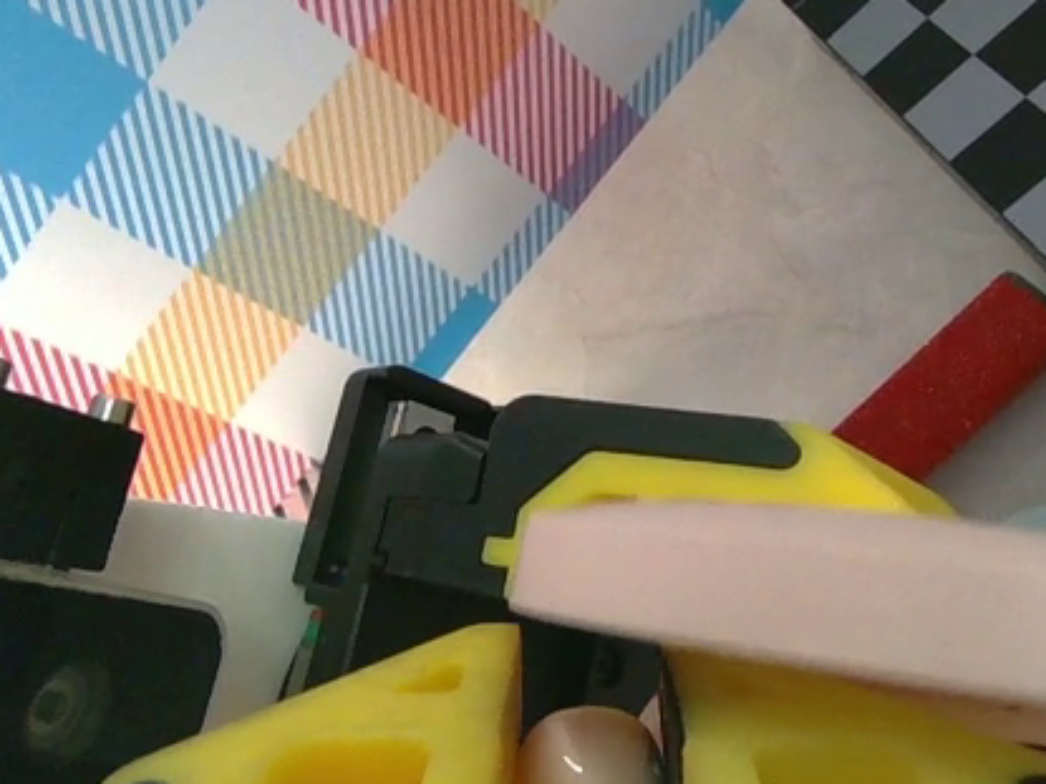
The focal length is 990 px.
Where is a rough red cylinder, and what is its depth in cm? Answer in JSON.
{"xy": [1011, 334], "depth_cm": 37.8}
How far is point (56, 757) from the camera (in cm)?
9.1
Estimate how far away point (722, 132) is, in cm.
59.9
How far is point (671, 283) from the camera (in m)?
0.568
